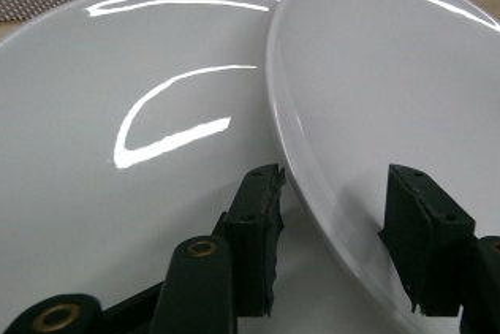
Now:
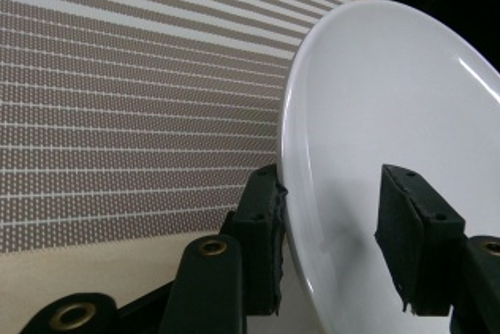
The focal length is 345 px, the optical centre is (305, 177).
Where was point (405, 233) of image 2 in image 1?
on the gripper
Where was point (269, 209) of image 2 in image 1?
on the gripper
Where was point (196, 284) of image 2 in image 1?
on the gripper
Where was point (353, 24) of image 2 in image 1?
out of view
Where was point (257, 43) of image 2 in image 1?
out of view
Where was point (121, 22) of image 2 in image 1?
out of view
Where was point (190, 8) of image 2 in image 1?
out of view
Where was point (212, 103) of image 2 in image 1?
out of view
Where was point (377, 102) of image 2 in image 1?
out of view
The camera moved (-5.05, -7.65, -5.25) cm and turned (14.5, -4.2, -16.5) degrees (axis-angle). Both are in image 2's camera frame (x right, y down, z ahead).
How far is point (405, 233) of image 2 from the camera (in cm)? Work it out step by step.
Same point in image 1: it moves with the camera, so can't triangulate
Depth by eye: about 8.2 cm
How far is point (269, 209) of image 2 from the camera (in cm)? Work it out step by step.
Same point in image 1: it moves with the camera, so can't triangulate
Depth by eye: about 8.0 cm
